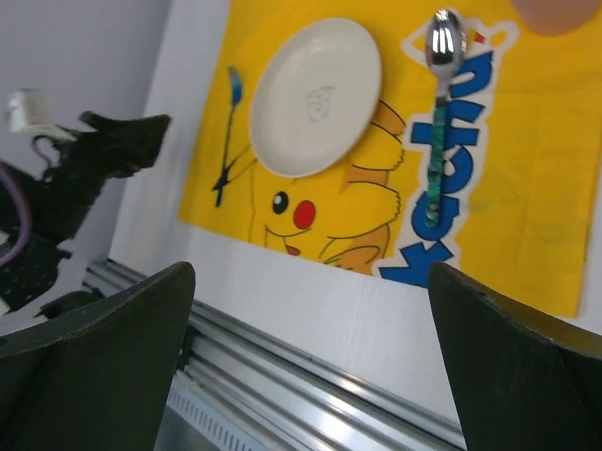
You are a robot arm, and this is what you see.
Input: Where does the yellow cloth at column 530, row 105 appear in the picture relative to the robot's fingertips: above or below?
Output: above
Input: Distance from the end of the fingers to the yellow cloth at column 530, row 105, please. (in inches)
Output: 11.2 inches
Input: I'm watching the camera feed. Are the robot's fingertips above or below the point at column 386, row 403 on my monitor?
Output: above
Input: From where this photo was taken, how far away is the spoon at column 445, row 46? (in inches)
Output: 14.7 inches
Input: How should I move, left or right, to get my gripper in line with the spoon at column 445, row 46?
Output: right
